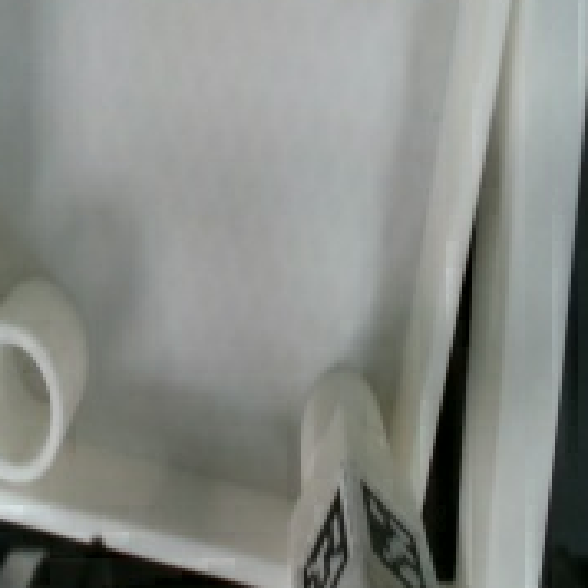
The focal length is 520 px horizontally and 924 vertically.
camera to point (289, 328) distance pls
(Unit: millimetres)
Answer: 195
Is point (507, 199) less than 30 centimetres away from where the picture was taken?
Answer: yep
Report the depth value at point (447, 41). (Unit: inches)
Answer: 7
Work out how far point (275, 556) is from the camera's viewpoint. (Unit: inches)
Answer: 7
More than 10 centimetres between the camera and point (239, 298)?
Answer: yep
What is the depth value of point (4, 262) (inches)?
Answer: 7
